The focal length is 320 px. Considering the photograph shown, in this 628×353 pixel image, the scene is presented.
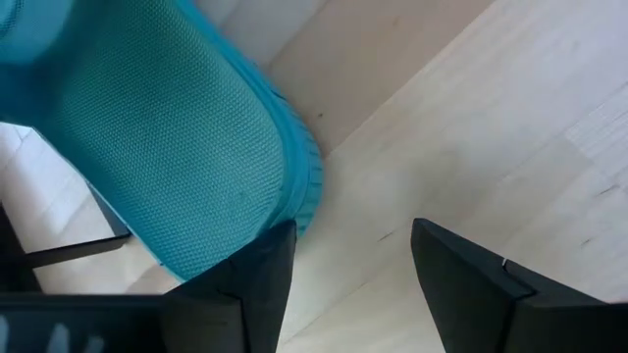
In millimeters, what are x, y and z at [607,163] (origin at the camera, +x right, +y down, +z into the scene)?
(89, -5, 96)

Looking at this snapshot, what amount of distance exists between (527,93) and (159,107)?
5.63 inches

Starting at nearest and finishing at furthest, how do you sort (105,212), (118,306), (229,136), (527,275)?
(118,306) < (527,275) < (229,136) < (105,212)

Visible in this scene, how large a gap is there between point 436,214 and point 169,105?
0.386 ft

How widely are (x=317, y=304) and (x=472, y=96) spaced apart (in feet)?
0.313

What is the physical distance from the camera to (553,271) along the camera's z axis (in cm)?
9.9

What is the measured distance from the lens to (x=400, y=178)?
0.381 ft

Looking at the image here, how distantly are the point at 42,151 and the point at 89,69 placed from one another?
78mm

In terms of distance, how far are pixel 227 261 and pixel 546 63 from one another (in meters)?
0.115

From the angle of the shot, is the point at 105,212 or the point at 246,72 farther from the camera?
the point at 105,212

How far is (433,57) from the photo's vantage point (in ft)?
0.376

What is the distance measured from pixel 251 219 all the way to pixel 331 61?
71 millimetres

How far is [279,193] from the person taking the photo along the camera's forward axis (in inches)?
4.75

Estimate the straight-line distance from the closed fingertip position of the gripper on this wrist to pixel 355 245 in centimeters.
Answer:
1.3

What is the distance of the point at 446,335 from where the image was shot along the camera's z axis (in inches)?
3.30

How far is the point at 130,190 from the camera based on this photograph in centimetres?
14.4

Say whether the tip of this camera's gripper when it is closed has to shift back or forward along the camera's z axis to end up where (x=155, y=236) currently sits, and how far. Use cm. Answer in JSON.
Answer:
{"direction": "forward", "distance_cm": 3.1}

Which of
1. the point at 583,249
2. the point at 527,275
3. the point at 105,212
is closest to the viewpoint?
the point at 527,275

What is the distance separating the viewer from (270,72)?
5.36 inches

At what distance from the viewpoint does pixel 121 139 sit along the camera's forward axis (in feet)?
0.476

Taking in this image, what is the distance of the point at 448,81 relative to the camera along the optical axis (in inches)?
4.43

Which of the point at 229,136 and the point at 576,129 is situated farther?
the point at 229,136

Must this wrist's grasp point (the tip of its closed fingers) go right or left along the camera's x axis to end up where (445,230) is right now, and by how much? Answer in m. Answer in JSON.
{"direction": "right", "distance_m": 0.028}

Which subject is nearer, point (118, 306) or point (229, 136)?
point (118, 306)

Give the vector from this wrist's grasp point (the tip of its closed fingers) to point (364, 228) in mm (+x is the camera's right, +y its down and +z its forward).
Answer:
(8, -1, 10)

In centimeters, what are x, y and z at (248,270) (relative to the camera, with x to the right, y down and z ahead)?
(-1.6, 2.1, 7.3)

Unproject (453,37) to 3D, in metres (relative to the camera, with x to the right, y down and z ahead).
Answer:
(0.049, -0.051, 0.113)
